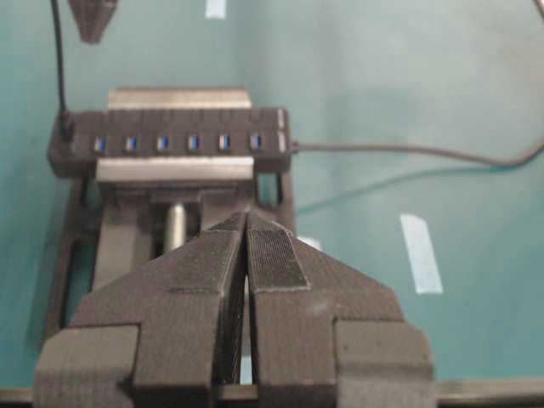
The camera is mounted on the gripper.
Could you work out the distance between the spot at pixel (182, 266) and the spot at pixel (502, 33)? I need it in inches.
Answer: About 19.6 in.
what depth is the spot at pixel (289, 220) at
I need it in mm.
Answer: About 371 mm.
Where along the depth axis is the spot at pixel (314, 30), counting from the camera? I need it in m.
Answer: About 0.501 m.
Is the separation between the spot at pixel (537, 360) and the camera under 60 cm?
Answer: Yes.
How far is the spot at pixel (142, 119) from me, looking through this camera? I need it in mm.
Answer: About 361 mm.
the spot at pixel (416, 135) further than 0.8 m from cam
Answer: No.
